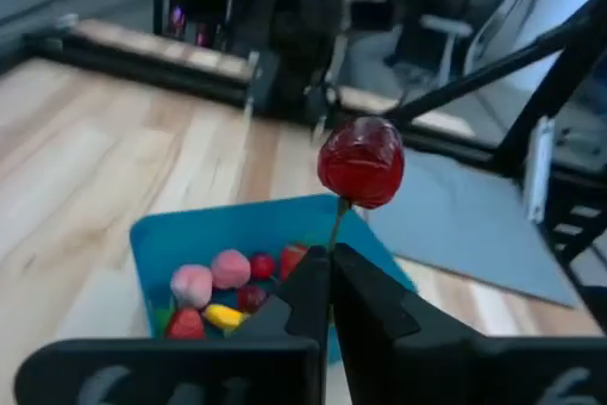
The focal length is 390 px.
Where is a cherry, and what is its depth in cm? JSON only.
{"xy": [360, 163], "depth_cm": 10.3}
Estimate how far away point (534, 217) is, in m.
0.538
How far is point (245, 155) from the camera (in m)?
0.483
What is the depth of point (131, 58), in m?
0.578
